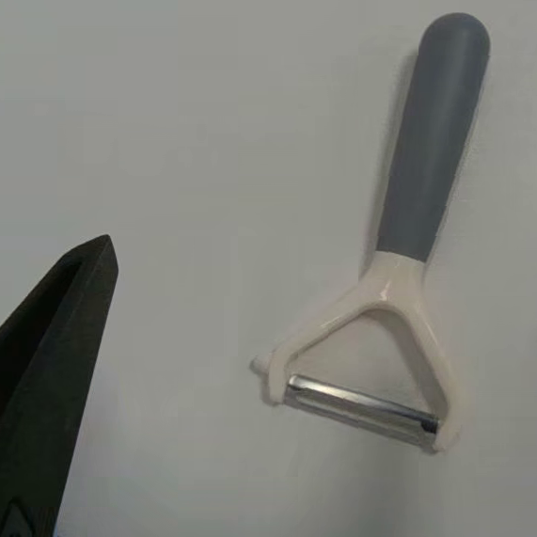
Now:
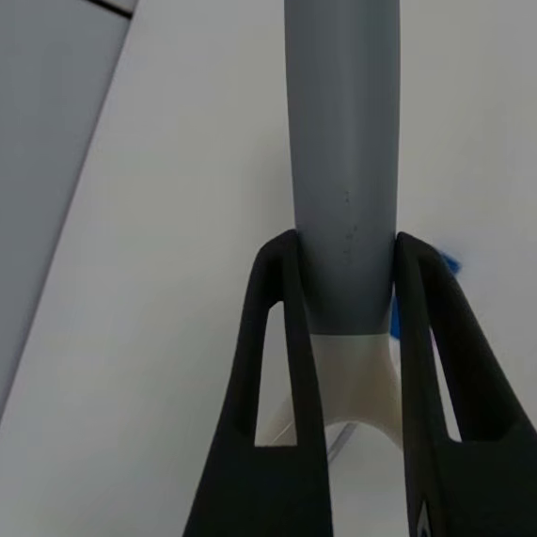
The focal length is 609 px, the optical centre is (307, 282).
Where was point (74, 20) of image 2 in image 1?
out of view
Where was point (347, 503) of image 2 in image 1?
out of view
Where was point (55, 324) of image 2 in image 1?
out of view
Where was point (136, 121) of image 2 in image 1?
out of view
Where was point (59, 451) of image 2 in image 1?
out of view
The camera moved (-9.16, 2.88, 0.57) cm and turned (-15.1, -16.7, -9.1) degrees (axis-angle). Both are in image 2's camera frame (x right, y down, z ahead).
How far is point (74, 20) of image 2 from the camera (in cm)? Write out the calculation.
In image 1: out of view, so can't triangulate
Depth by eye ≈ 29.3 cm
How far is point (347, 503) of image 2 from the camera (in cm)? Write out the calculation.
In image 1: out of view, so can't triangulate
Depth by eye ≈ 28.1 cm
